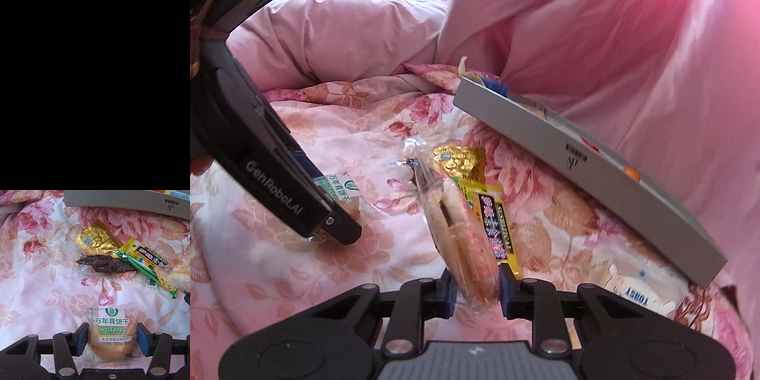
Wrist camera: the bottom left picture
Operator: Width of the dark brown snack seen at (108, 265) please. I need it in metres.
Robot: 0.025
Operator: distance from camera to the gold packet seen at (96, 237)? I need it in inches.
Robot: 9.4
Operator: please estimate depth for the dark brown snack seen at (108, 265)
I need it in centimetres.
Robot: 21.4
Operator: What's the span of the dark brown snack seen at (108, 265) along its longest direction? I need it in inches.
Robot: 3.1
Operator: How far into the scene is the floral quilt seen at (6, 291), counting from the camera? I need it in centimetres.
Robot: 18.0
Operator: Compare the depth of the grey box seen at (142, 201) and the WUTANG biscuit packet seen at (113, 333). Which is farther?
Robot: grey box
